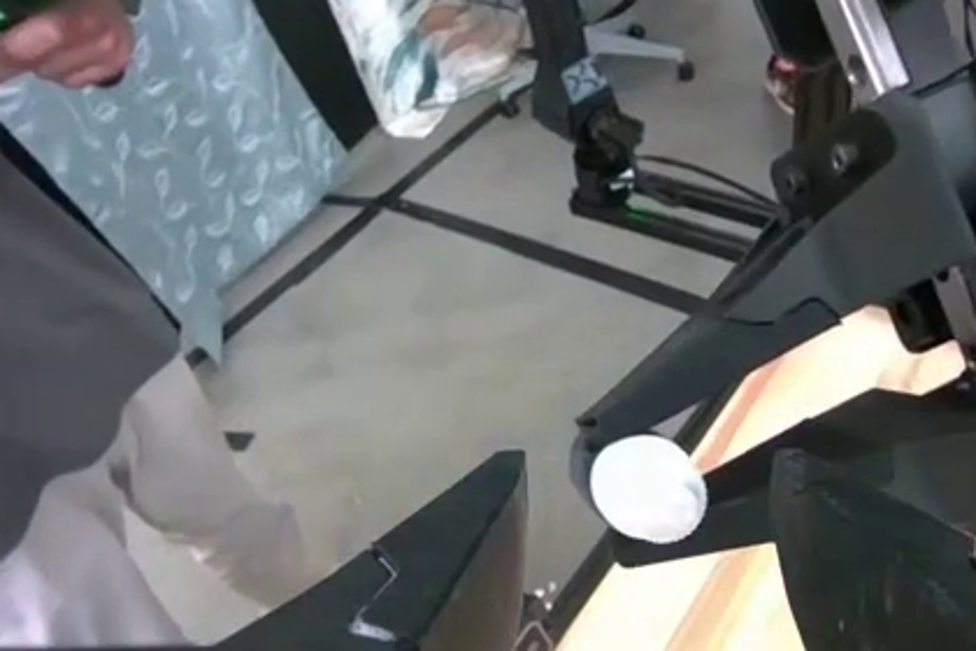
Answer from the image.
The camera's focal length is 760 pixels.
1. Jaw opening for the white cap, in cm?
1.9 centimetres
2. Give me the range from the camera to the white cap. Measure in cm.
12.3 centimetres
